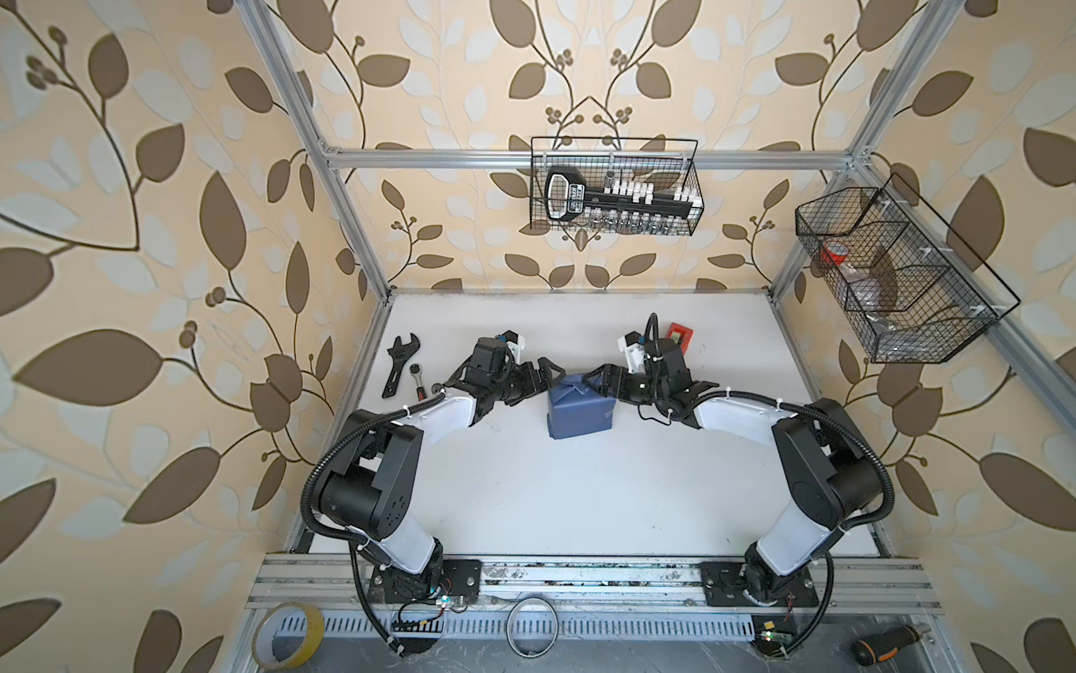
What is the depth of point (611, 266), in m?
1.197
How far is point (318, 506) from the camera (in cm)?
47.0
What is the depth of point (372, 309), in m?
1.249
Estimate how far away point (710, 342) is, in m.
1.107
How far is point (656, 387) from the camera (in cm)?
75.0
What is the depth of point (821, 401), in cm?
52.4
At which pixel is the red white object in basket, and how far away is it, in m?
(833, 250), 0.897 m
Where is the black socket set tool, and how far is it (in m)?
(616, 206), 0.869 m
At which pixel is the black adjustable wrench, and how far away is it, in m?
(400, 351), 1.080 m
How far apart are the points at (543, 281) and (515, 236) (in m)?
0.185
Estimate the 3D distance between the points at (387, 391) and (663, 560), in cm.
72.3
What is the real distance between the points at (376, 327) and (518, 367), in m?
0.605
